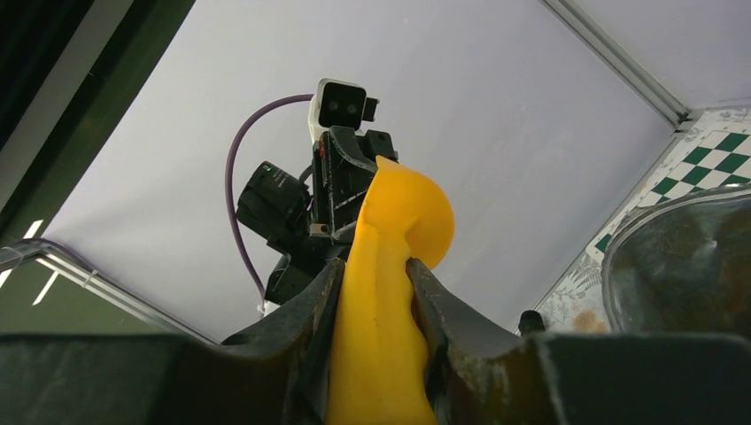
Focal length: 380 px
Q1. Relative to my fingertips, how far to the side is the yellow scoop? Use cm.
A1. 1.2cm to the right.

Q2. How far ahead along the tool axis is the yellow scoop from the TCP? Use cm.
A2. 2.3cm from the fingertips.

